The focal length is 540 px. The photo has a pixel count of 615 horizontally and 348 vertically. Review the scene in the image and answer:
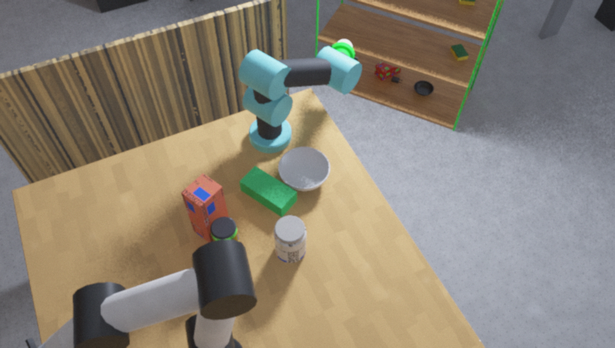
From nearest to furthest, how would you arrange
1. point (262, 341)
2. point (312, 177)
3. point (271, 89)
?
1. point (262, 341)
2. point (271, 89)
3. point (312, 177)

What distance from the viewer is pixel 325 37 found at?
2724mm

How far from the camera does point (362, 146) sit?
271.0 cm

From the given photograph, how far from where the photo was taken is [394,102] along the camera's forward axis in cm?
286.2

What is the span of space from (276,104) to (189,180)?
35.1cm

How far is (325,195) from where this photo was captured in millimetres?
1557

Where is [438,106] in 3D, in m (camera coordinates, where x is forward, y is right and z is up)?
(2.849, 0.695, 0.360)

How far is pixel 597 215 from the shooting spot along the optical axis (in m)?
2.481

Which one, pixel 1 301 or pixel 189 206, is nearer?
pixel 189 206

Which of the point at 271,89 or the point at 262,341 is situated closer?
the point at 262,341

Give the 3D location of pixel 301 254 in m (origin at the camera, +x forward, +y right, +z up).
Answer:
(1.412, -0.016, -0.213)

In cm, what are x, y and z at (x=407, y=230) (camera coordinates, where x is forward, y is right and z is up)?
(242.9, 45.5, -25.5)

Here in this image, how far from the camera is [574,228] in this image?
2442mm

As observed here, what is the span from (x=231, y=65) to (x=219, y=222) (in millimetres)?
707

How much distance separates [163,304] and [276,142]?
2.608 feet

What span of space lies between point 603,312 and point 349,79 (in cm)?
155.6

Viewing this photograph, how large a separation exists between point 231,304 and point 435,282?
697 millimetres

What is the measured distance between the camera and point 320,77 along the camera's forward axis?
4.873ft

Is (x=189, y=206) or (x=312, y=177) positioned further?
(x=312, y=177)

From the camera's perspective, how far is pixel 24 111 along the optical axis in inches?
64.07

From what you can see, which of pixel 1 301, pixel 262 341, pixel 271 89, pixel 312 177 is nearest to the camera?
pixel 262 341

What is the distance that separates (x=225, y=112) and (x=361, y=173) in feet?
2.207

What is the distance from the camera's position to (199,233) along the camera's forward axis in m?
1.458
